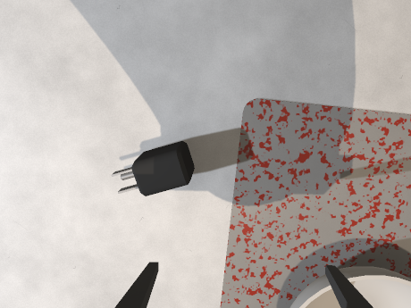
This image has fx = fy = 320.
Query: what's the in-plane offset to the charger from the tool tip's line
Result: left by 50 millimeters, up by 37 millimeters
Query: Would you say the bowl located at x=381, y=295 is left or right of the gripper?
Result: right
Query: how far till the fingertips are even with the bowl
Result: 78 millimeters
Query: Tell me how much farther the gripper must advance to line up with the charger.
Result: 47 millimeters
